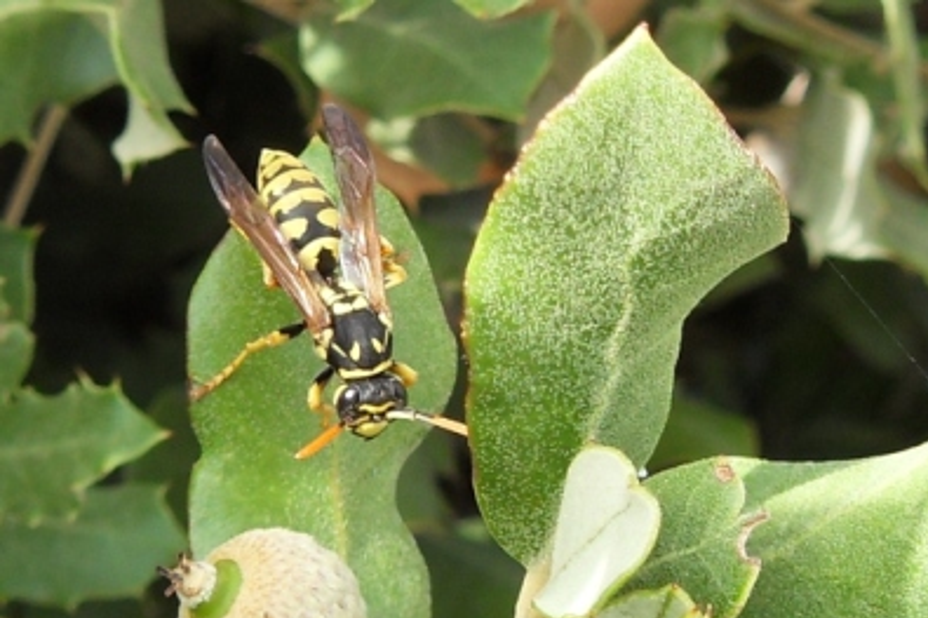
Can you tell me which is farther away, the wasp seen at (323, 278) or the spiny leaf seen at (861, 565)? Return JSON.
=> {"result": "wasp"}
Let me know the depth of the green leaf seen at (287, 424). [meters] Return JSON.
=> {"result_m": 0.121}
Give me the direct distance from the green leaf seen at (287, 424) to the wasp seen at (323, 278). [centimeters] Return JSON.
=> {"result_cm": 1.8}
